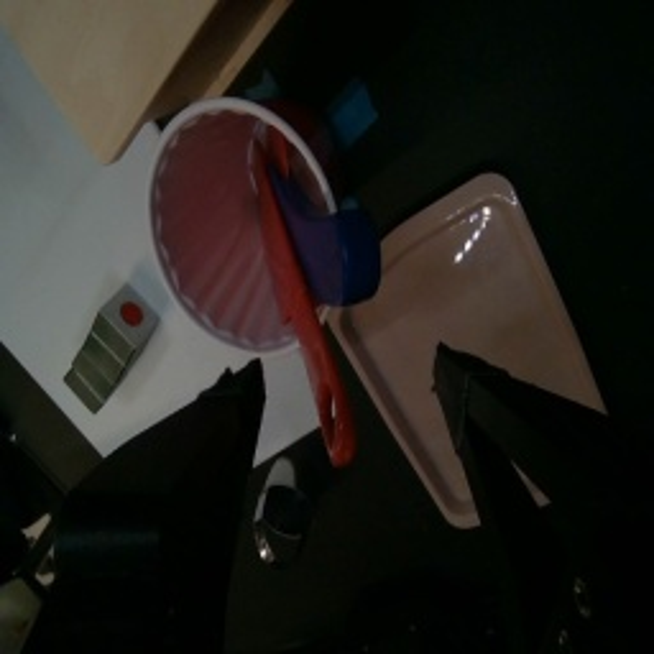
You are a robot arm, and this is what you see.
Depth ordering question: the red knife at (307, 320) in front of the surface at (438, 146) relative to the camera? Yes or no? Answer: Yes.
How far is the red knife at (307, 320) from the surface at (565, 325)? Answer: 21.0 cm.
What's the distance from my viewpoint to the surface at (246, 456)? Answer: 12.4 cm.
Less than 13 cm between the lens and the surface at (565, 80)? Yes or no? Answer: No.
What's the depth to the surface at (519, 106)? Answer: 23.9 cm.
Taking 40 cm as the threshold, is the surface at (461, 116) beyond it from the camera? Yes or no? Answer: No.
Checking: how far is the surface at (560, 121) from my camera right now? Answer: 23.8 cm.
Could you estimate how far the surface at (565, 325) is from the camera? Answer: 27.7 cm.
